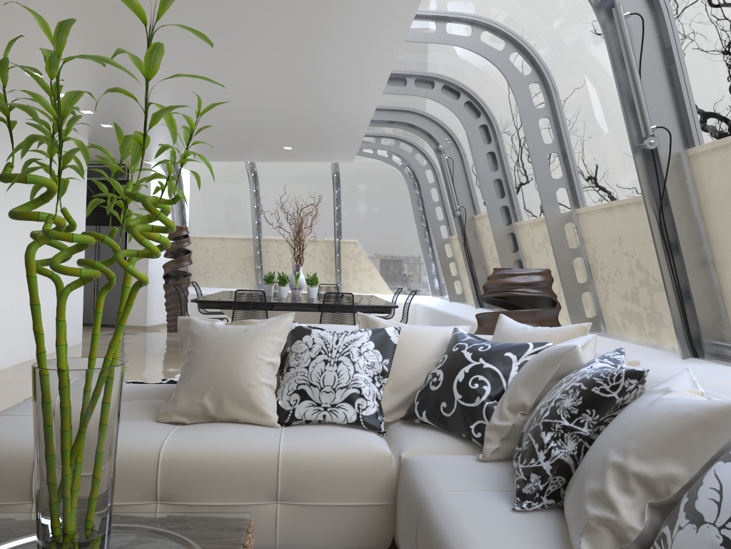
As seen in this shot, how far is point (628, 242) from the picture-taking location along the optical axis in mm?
4482

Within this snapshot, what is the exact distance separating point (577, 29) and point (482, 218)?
3513mm

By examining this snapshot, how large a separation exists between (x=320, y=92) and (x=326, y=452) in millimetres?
4465

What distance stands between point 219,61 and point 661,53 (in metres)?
3.46

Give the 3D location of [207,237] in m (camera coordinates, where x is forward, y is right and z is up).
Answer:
(12.18, -3.04, 0.71)

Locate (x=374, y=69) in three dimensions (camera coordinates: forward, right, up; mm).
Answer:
(5442, 77, 1758)

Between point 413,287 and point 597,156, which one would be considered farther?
point 413,287

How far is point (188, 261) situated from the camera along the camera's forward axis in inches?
426

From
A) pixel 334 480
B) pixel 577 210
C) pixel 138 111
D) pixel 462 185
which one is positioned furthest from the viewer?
pixel 462 185

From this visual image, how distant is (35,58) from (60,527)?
5168mm

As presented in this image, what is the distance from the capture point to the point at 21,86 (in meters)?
6.37

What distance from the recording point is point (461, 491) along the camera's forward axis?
205 centimetres

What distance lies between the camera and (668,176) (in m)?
3.60

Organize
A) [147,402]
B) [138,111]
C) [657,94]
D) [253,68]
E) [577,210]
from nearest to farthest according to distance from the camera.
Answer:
1. [147,402]
2. [657,94]
3. [577,210]
4. [253,68]
5. [138,111]

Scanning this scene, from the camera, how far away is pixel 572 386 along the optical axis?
1971mm

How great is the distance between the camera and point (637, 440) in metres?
1.53

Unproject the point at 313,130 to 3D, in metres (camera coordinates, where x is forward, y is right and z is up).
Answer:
(7.93, -0.66, 1.80)

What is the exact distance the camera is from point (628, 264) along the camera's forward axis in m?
4.56

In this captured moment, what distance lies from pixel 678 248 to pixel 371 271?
8359 millimetres

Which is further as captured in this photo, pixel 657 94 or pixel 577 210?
pixel 577 210

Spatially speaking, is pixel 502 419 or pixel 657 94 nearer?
pixel 502 419

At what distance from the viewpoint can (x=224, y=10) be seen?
4280mm

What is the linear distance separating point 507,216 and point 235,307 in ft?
10.5
